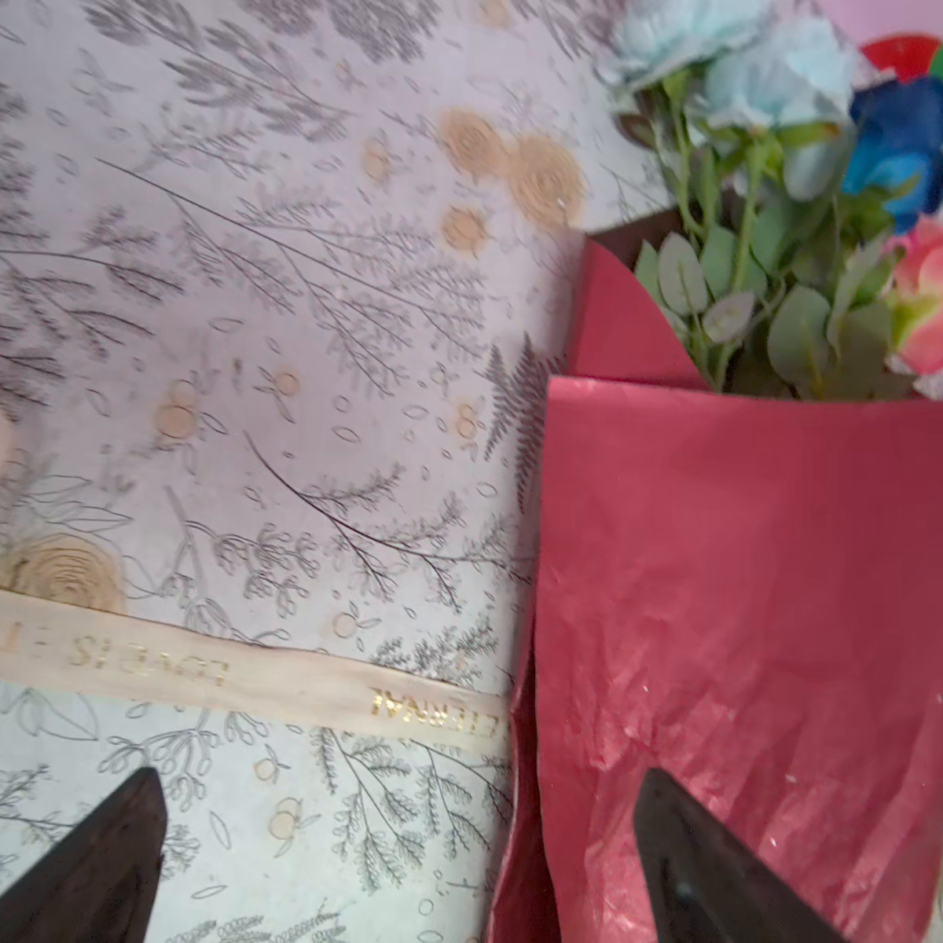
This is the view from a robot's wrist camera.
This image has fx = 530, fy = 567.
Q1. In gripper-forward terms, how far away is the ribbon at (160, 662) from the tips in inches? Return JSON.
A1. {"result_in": 3.0}

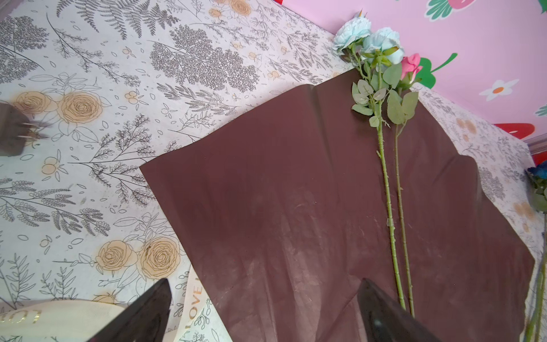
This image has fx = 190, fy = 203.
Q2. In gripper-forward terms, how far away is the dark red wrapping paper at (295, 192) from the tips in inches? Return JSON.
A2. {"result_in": 6.7}

